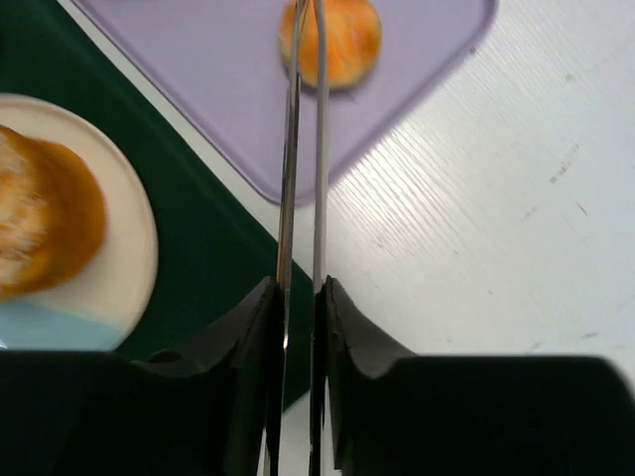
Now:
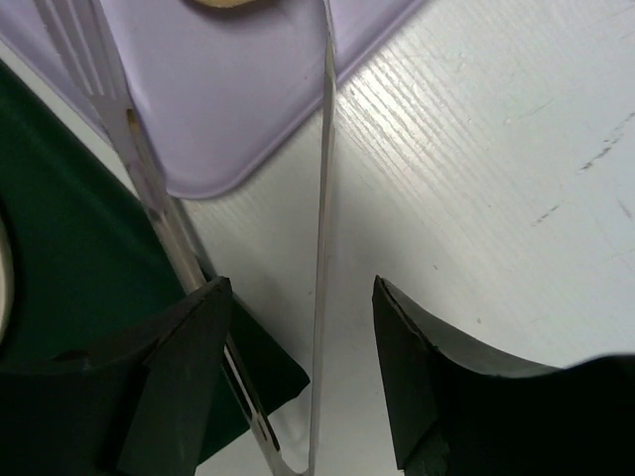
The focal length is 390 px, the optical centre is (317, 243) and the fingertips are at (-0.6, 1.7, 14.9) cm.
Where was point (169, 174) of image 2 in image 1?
[269, 188]
